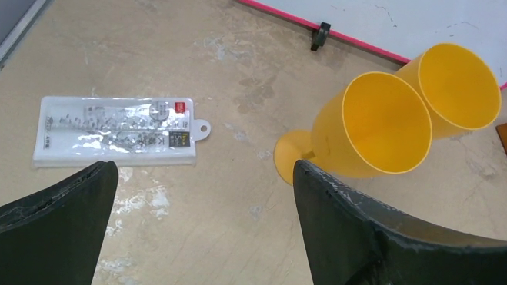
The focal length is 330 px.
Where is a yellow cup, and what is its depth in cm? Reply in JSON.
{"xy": [448, 74], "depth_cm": 32.5}
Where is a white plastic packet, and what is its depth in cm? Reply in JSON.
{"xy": [131, 131], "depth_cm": 38.2}
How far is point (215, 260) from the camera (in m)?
0.358
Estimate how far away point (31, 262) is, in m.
0.081
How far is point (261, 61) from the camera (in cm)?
45.0
